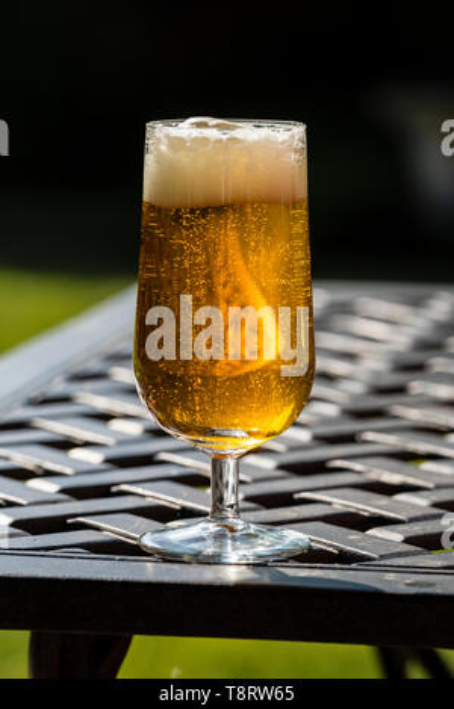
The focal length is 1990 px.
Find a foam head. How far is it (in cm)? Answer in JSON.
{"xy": [224, 162], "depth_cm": 74.7}
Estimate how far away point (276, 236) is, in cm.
74.7
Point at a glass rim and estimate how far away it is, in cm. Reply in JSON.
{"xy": [232, 120], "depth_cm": 74.3}
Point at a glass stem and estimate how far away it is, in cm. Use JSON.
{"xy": [224, 489], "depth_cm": 75.5}
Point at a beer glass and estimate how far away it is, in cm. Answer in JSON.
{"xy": [224, 312], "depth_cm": 73.6}
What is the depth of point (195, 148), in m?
0.750
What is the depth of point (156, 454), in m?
0.883
